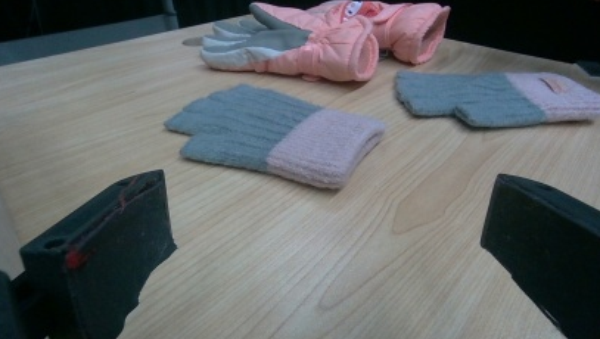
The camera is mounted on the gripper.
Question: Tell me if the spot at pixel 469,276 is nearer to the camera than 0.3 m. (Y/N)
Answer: Y

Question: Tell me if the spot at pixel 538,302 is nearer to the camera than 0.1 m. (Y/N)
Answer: Y

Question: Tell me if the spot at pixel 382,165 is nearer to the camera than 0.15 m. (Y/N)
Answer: N

